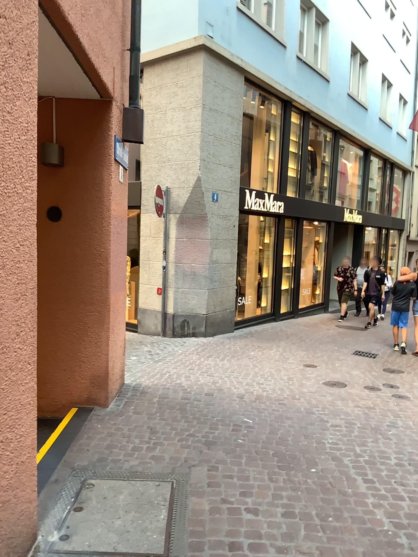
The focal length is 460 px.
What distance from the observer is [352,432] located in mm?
3900

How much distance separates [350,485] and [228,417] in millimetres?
1374

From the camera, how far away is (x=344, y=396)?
4938 millimetres

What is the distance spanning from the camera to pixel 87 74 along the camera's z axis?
327 centimetres

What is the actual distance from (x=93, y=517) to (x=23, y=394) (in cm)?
97

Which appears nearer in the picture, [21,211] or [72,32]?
[21,211]

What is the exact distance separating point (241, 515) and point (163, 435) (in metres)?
1.21

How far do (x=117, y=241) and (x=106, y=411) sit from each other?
1600 mm

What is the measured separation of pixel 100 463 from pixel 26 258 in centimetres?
176

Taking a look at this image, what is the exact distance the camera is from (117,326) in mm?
4738

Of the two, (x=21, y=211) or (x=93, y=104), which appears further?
(x=93, y=104)

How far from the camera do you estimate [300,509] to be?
2.65 meters

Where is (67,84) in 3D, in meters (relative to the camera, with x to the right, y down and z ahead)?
(-1.08, -1.45, 3.57)

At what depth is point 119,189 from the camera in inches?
174

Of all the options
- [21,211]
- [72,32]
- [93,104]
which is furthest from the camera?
[93,104]

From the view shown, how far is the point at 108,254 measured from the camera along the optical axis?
4.33m

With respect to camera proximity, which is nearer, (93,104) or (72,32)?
(72,32)

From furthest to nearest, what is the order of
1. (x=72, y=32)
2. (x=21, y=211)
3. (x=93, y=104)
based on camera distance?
(x=93, y=104) > (x=72, y=32) > (x=21, y=211)

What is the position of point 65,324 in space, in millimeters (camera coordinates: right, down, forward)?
(-1276, 463, 4145)

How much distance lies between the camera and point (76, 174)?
13.3ft

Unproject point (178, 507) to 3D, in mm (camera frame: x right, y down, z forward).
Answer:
(-167, 1323, 2615)

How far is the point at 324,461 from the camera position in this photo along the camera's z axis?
331 centimetres

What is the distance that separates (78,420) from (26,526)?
1732 millimetres
